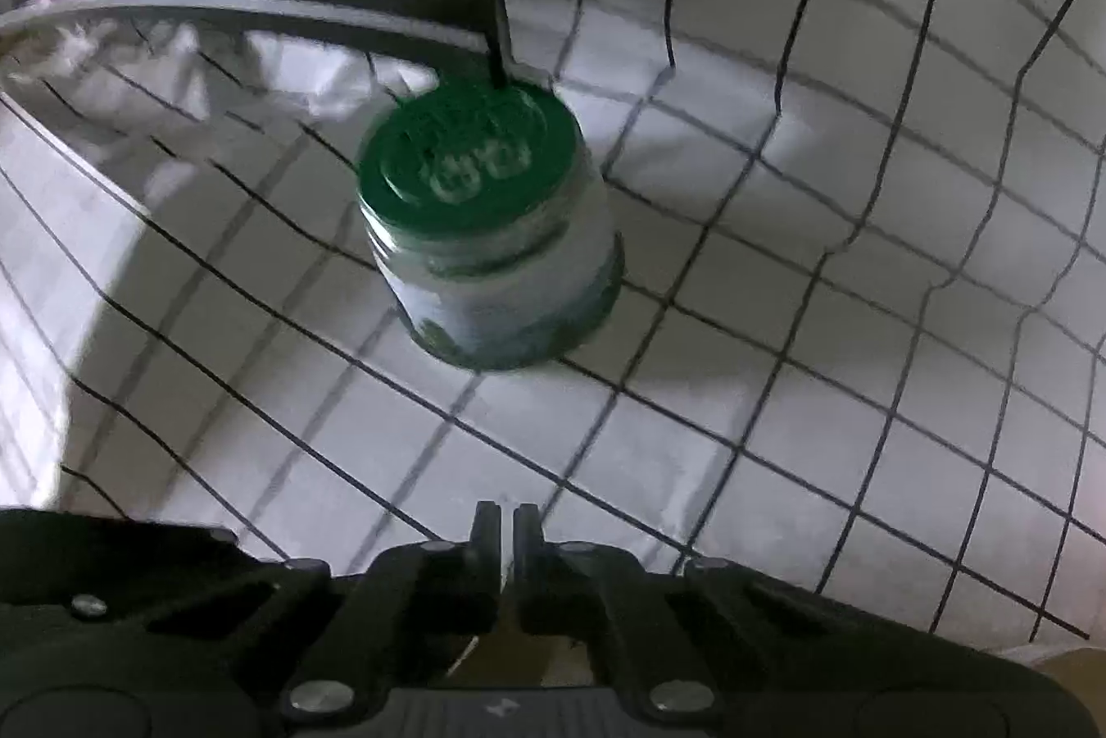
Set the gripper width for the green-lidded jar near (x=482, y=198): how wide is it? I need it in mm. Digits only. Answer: 70
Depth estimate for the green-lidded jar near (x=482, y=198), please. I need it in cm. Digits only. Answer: 15.4
